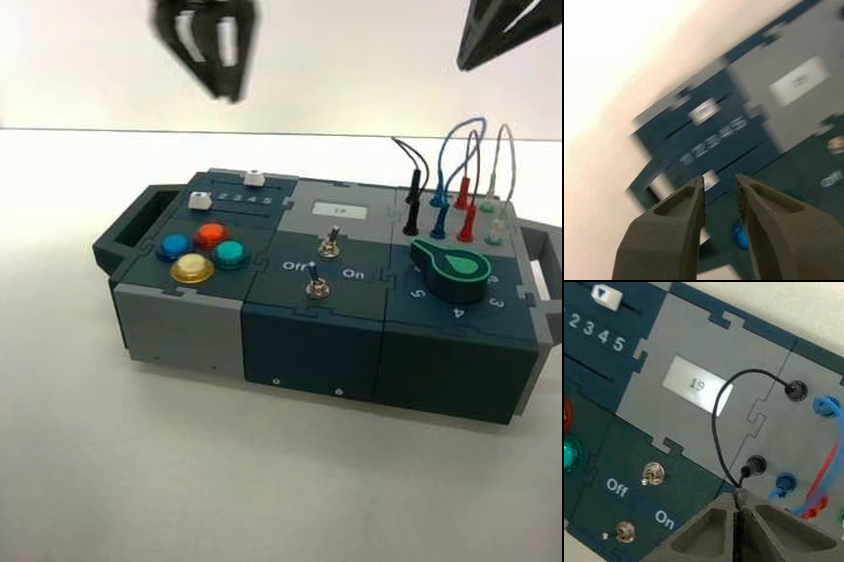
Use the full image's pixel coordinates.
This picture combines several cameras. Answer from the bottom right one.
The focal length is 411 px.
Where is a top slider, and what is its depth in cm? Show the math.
Position in the image: (606, 295)
Endpoints: (592, 290), (621, 303)
Apparent size = sqrt((621 - 592)**2 + (303 - 290)**2) = 32 px
Physical size ~ 2.2 cm
Depth = focal length * physical size / apparent size = 411 * 2.2 / 32 = 28.3 cm
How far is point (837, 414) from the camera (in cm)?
25.5
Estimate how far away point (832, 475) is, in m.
0.263
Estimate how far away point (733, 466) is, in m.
0.286
